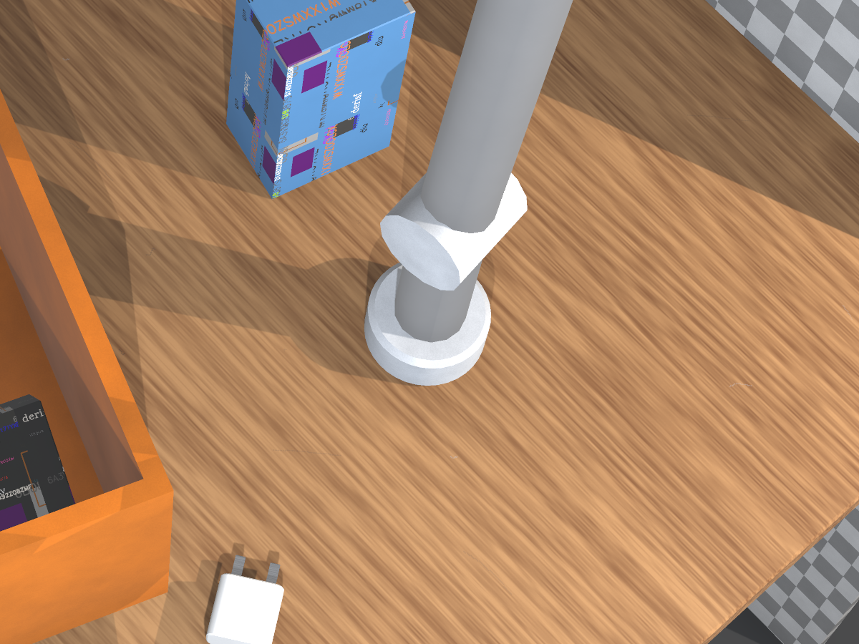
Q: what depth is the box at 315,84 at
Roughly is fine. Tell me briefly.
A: 162 centimetres from the camera.
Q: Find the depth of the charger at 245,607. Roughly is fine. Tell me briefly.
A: 159 centimetres from the camera.
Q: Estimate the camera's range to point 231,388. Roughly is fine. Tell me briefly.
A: It's about 167 centimetres away.
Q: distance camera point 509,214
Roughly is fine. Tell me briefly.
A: The camera is 155 centimetres from point 509,214.
